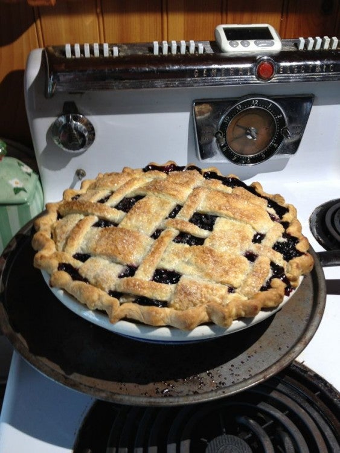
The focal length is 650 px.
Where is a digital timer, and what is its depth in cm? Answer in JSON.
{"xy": [247, 38], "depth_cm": 75.7}
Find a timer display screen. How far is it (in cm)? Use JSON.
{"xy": [247, 33], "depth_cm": 76.0}
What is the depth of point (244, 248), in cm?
64.5
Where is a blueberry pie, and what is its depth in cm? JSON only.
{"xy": [173, 246], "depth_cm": 64.0}
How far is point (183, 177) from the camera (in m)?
0.708
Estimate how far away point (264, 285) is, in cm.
62.7
